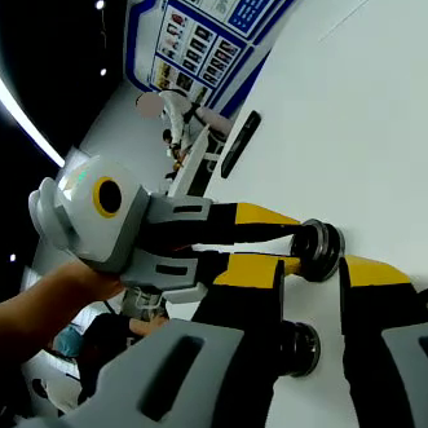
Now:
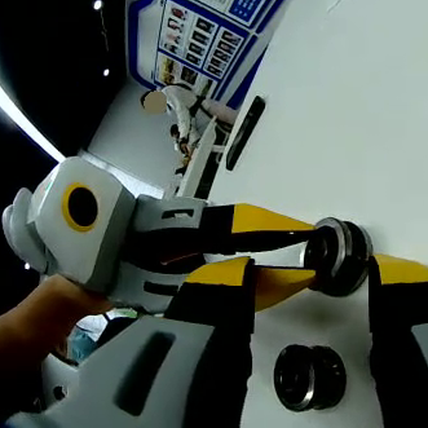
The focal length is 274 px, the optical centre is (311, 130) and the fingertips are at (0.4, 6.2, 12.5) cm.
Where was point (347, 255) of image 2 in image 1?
[324, 249]
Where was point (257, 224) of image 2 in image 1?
[256, 218]
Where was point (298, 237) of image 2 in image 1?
[287, 230]
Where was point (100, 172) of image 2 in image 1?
[122, 168]
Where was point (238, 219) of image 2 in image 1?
[240, 214]
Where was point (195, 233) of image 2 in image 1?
[203, 225]
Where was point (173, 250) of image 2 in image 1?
[183, 239]
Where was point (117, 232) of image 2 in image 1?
[134, 221]
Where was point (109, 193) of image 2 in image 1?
[130, 187]
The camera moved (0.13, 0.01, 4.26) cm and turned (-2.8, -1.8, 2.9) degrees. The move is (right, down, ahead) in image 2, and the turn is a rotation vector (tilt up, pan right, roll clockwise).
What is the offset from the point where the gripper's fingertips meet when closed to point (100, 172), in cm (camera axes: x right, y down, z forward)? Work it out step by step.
In image 1: (122, 168)
Lens distortion: too large to triangulate
Depth by eye ≈ 13.7 cm
Right of the camera ≈ -13.7 cm
Down from the camera ≈ 2.8 cm
From the fingertips = (right, down, depth) - fingertips = (-13.7, 2.8, 13.7) - (0.4, 6.2, 12.5) = (-14.1, -3.4, 1.2) cm
Would closing now pinch that exact spot? no
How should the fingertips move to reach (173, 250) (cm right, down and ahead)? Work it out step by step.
In image 1: (183, 239)
Lens distortion: too large to triangulate
Depth by eye ≈ 15.9 cm
Right of the camera ≈ -9.5 cm
Down from the camera ≈ 8.3 cm
From the fingertips = (right, down, depth) - fingertips = (-9.5, 8.3, 15.9) - (0.4, 6.2, 12.5) = (-9.9, 2.1, 3.4) cm
Would closing now pinch that exact spot? no
